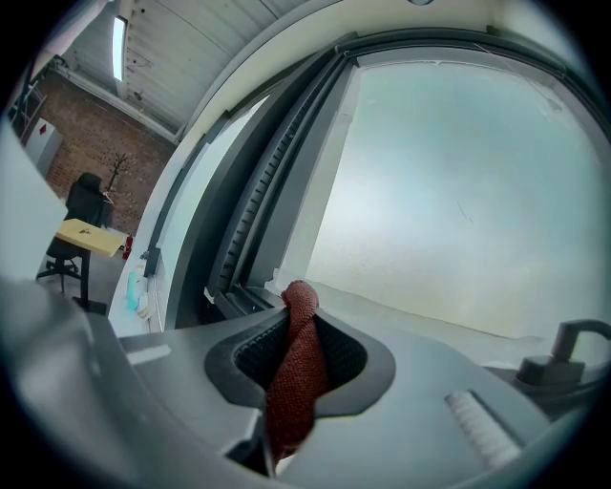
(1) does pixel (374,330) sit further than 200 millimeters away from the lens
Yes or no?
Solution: No.
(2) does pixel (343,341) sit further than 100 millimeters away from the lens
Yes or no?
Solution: No.
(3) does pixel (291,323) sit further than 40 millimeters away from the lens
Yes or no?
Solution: Yes.
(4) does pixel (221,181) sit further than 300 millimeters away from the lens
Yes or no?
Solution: No.
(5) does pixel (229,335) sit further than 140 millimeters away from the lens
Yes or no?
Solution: No.
